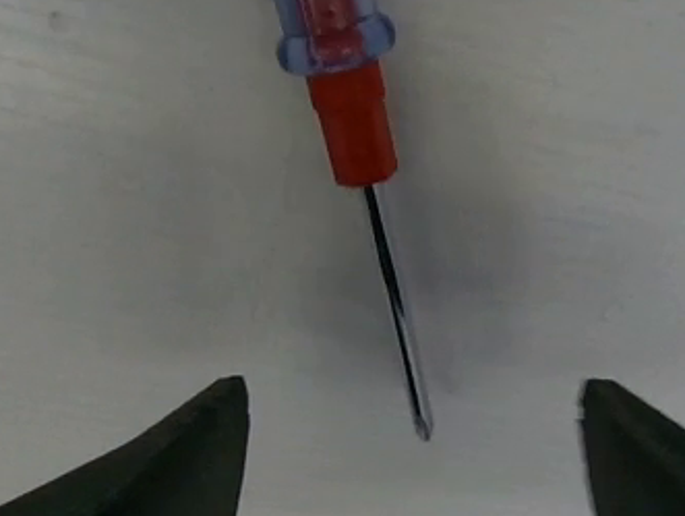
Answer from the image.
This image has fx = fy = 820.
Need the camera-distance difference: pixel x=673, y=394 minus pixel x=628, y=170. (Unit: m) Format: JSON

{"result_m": 0.025}

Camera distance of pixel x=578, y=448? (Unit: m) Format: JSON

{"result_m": 0.191}

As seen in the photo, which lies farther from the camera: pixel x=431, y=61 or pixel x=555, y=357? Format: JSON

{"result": "pixel x=555, y=357"}

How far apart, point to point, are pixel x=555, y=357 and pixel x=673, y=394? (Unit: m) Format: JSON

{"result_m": 0.032}

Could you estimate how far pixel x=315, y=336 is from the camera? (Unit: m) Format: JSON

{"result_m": 0.176}

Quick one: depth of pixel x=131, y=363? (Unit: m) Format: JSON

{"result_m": 0.178}

